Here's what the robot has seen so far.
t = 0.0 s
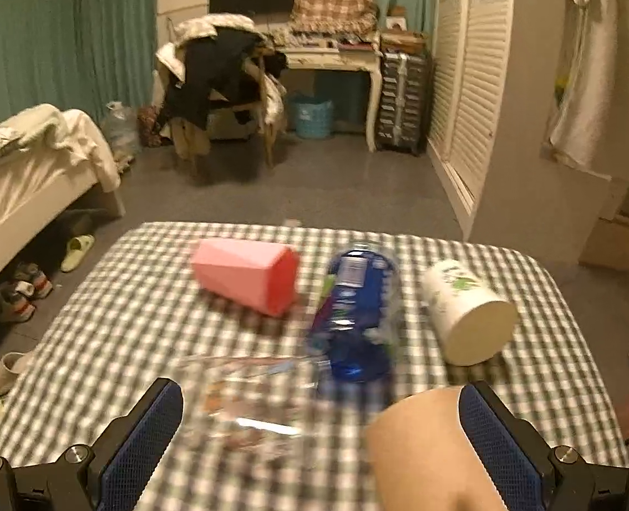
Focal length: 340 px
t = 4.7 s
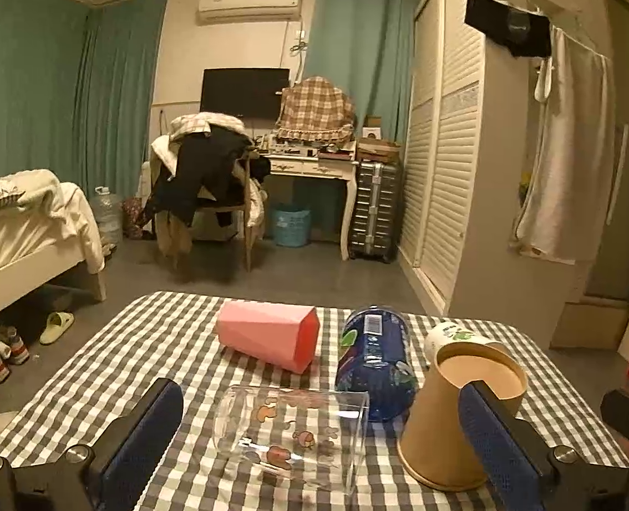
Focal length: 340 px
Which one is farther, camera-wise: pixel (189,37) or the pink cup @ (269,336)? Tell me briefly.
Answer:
Pixel (189,37), it's more distant.
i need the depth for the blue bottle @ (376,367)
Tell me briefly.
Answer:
That's 252 mm.
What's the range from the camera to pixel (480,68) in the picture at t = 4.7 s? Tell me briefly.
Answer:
It's about 1085 mm away.
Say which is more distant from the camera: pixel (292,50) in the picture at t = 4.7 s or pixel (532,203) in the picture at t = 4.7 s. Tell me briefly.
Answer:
Pixel (292,50) in the picture at t = 4.7 s is the farther one.
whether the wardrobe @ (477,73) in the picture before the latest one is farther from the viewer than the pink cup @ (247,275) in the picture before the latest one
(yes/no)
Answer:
Yes
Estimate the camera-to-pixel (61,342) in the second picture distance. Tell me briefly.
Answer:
1094 mm, roughly.
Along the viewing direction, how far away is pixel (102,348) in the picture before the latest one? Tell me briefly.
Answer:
Pixel (102,348) in the picture before the latest one sits about 272 mm away.
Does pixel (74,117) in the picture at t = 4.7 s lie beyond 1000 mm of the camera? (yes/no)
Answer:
Yes
